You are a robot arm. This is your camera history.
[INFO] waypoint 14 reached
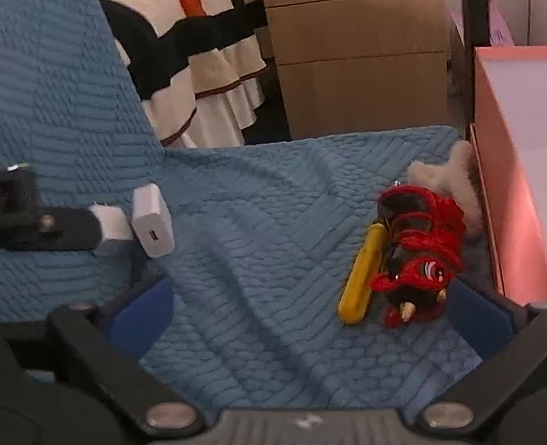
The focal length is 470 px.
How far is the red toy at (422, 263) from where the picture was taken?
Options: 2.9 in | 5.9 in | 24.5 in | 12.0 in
12.0 in

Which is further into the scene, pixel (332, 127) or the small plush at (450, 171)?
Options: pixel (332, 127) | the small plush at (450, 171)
pixel (332, 127)

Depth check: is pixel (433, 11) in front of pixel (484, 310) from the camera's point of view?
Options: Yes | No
No

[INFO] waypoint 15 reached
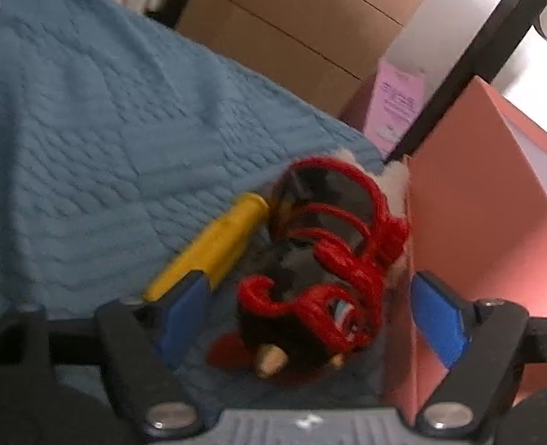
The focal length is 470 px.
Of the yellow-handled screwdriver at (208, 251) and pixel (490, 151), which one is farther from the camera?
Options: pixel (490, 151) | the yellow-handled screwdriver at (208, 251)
pixel (490, 151)

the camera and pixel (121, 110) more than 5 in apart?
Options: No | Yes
Yes

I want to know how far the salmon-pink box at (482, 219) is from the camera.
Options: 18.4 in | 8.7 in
8.7 in

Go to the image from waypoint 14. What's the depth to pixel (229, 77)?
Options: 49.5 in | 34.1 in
34.1 in

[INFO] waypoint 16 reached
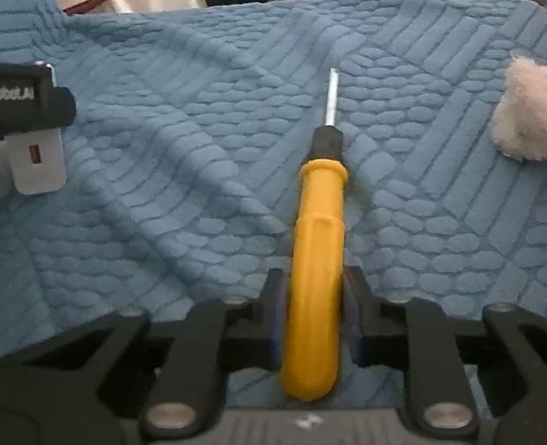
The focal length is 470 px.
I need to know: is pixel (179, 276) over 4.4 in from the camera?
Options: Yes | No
Yes

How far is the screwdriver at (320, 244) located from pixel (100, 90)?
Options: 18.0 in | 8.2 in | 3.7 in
8.2 in

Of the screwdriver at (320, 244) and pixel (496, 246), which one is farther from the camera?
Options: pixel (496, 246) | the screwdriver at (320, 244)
pixel (496, 246)

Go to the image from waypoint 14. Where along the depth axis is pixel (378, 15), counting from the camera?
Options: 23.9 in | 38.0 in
38.0 in

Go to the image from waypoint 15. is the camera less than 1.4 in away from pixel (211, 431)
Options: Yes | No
No

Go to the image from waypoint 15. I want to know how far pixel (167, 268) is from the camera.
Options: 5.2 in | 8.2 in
8.2 in

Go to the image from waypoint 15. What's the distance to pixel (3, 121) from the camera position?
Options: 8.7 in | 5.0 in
8.7 in

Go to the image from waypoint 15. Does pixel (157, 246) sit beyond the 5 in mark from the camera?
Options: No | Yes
Yes

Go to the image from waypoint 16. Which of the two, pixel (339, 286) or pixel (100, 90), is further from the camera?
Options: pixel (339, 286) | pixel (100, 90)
pixel (100, 90)

